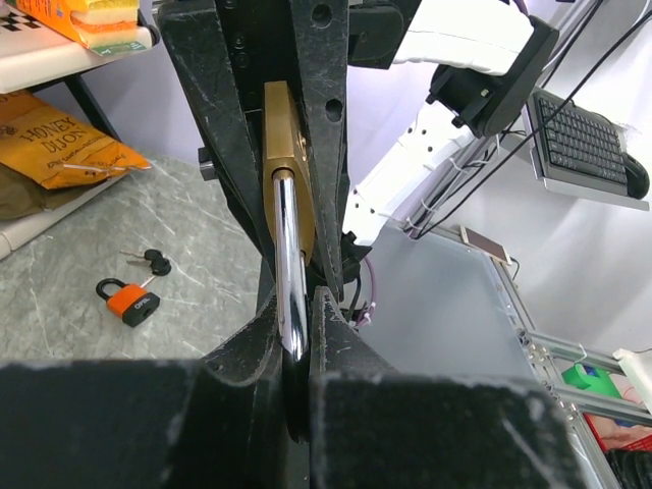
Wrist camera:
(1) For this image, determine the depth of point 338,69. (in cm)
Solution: 15 centimetres
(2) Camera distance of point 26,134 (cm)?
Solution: 51 centimetres
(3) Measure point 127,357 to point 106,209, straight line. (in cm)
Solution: 24 centimetres
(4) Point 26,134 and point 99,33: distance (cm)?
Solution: 20 centimetres
